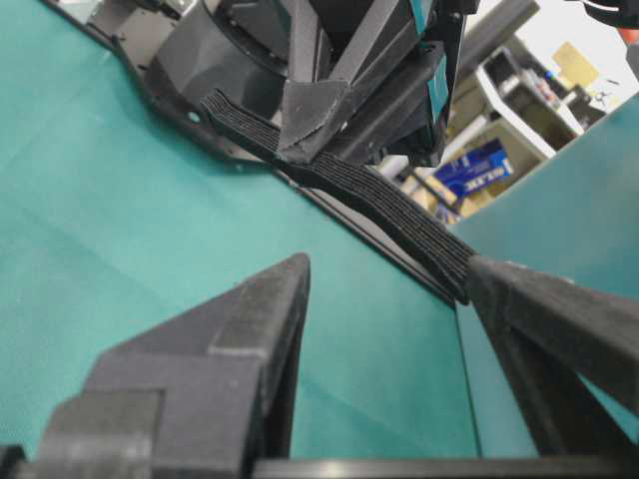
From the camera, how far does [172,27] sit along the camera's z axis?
0.669 meters

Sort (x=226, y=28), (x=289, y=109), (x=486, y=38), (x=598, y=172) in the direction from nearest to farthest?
(x=289, y=109) → (x=226, y=28) → (x=598, y=172) → (x=486, y=38)

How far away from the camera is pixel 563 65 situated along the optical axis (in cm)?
298.0

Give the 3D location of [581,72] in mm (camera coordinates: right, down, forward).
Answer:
(1203, -802, 2943)

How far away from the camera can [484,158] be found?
2866 millimetres

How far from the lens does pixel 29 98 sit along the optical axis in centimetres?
47.4

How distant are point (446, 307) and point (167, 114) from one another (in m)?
0.384

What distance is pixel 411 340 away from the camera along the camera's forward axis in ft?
2.100

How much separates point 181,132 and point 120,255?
17.4 centimetres

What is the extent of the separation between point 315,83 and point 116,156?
1.043 feet

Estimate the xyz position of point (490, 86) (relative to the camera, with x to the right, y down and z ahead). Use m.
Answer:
(0.670, -0.626, 2.495)

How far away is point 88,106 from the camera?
51.7 centimetres

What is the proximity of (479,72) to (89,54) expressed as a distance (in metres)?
2.332

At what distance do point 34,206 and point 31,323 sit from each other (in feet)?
0.299

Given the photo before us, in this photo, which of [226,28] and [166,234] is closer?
[166,234]

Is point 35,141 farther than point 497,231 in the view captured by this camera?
No

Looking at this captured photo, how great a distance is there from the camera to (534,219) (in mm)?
761

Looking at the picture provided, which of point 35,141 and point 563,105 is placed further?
point 563,105

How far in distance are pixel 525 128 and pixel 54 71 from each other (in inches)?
87.06

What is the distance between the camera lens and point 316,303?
56.1cm

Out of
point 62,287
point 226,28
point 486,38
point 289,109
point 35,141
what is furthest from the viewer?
point 486,38

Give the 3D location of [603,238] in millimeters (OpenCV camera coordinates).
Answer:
(289, -11, 654)

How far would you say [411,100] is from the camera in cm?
25.1
